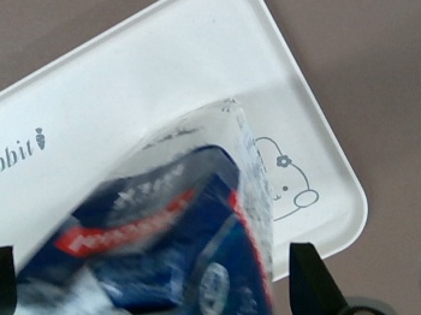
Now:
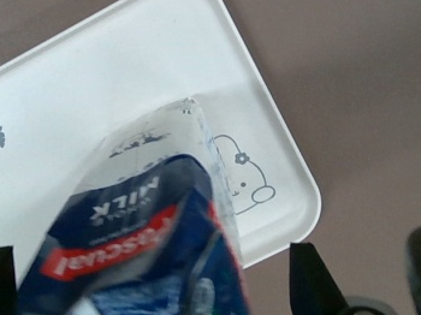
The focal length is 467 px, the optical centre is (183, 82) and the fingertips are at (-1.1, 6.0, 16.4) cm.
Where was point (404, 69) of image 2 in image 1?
out of view
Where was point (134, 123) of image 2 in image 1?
[172, 121]
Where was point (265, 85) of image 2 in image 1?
[307, 86]
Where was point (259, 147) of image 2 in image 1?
[301, 149]
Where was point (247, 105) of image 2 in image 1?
[289, 106]
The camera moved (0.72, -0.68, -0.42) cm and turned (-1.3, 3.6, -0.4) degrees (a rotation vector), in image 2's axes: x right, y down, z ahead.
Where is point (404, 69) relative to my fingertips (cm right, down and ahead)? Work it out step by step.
Same point in image 1: out of view, so can't triangulate
Depth by eye ≈ 33.3 cm
Right of the camera ≈ 15.9 cm
Down from the camera ≈ -1.0 cm
Offset = (right, down, depth) - fingertips = (15.9, -1.0, 33.3) - (-1.1, 6.0, 16.4) = (17.0, -7.0, 16.9) cm
Between the fingers? no
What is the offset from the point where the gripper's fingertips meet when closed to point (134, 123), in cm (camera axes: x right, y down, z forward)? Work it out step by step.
Same point in image 1: (172, 121)
Lens distortion: small, but the parallax is too slight for a reliable depth
Depth by eye ≈ 33.5 cm
Right of the camera = (x - centre x) · depth / focal length = (134 - 183) · 33.5 / 467 = -3.5 cm
Down from the camera = (y - centre y) · depth / focal length = (123 - 82) · 33.5 / 467 = 2.9 cm
Offset = (right, down, depth) - fingertips = (-3.5, 2.9, 33.5) - (-1.1, 6.0, 16.4) = (-2.4, -3.1, 17.1) cm
Between the fingers? no
